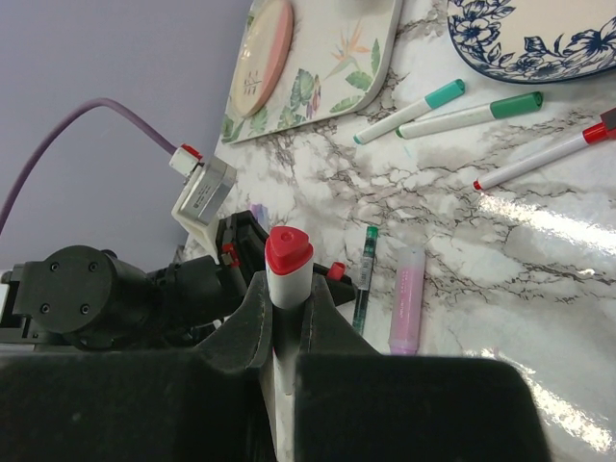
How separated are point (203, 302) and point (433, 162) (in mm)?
222

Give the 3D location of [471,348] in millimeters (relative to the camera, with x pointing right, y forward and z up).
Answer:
(109, 254, -79)

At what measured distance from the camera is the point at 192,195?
0.265 m

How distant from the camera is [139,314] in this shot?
0.271 m

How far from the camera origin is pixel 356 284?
14.20 inches

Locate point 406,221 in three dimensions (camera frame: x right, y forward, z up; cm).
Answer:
(8.2, 32.4, 1.0)

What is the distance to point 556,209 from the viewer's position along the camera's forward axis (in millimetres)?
227

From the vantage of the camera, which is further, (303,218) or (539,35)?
(303,218)

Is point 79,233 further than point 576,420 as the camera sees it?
Yes

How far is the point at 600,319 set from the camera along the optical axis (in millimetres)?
198

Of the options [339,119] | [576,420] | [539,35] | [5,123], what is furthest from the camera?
[5,123]

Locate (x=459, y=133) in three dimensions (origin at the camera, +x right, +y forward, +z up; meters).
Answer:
(0.117, 0.297, 0.079)

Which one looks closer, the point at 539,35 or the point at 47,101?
the point at 539,35

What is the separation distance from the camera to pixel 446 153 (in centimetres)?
30.3

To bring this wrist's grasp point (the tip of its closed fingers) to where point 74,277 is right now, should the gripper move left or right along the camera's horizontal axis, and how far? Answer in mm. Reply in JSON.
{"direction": "left", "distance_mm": 145}

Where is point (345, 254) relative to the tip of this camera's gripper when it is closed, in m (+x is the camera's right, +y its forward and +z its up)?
(0.041, 0.234, -0.002)

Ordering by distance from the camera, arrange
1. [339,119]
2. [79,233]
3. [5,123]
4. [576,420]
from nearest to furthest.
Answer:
[576,420], [339,119], [5,123], [79,233]

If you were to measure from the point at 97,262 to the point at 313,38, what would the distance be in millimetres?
420

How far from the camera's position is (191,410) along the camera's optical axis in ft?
0.121

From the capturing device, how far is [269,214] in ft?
1.765

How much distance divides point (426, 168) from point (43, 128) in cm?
70.2

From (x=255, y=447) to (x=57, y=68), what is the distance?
80.6cm

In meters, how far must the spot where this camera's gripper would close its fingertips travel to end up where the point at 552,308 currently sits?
0.164

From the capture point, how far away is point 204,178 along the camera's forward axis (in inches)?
10.32

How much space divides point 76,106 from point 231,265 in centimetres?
60.7

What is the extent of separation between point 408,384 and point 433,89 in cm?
34.1

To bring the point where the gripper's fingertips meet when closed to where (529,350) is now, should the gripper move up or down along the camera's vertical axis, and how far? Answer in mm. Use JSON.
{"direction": "down", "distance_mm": 51}
